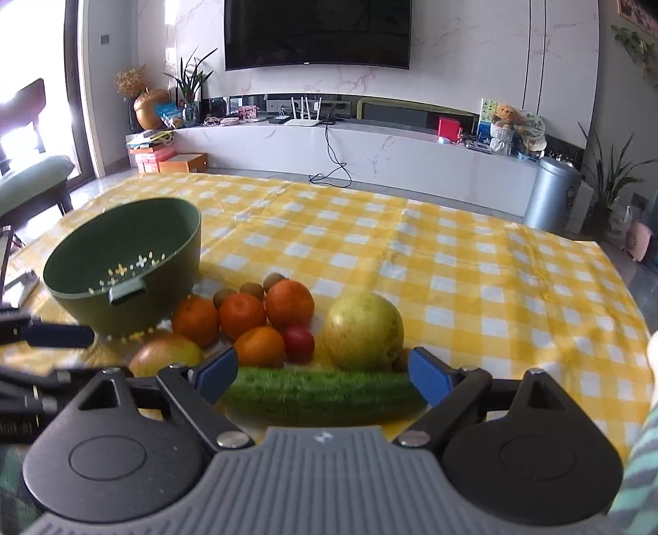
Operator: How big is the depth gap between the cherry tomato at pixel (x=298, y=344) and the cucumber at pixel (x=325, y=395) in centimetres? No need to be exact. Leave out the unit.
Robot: 6
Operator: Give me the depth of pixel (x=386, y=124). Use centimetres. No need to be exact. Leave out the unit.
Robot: 172
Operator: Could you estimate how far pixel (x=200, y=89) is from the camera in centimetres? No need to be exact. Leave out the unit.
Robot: 193
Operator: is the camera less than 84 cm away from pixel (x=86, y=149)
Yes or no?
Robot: no
